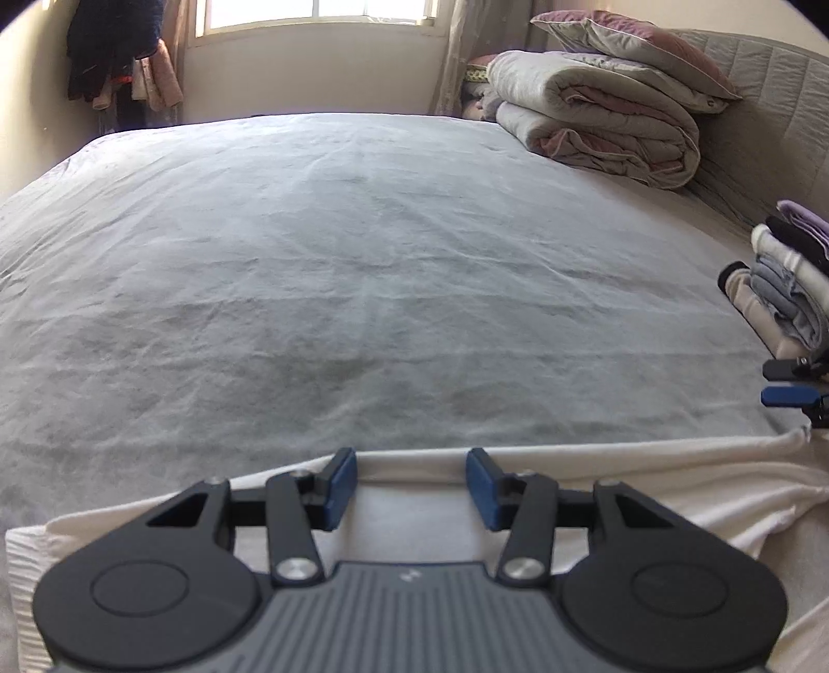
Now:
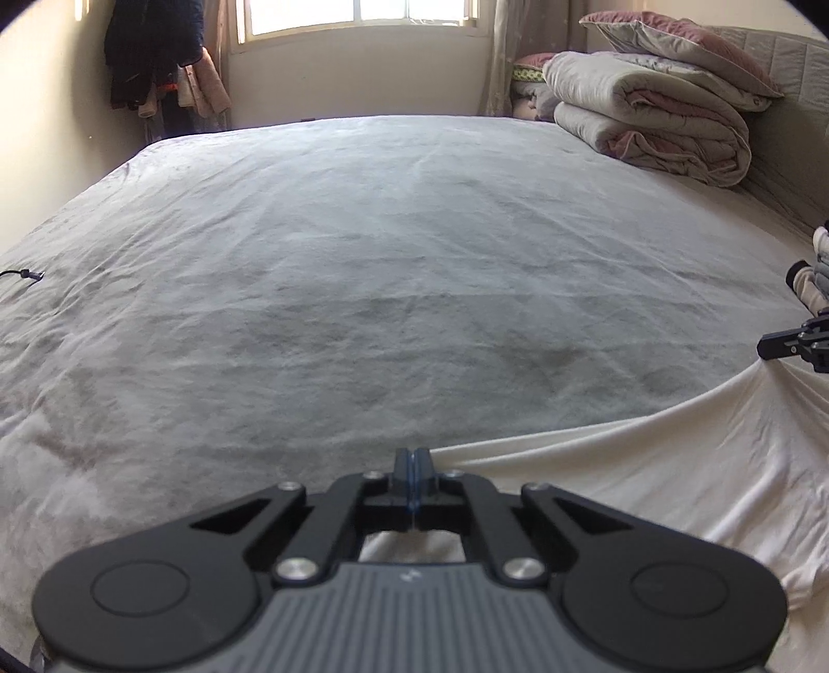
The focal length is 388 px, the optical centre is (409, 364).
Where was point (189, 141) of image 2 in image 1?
[129, 136]
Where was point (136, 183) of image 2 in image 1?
[68, 180]
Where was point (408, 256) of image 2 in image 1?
[242, 259]
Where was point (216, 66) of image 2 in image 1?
[171, 59]
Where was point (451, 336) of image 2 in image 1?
[236, 344]
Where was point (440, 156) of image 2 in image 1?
[344, 153]
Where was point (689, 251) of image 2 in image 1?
[592, 249]
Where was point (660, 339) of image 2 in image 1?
[500, 349]
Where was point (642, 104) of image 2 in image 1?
[578, 101]
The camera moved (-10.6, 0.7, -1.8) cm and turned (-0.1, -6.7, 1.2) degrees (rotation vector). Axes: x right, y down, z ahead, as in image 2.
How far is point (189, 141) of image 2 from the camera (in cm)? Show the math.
Match in image 1: (129, 136)
Lens distortion: too large to triangulate
Estimated depth: about 101.2 cm
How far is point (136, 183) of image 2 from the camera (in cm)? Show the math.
Match in image 1: (68, 180)
Lens distortion: too large to triangulate
Estimated depth: about 70.0 cm
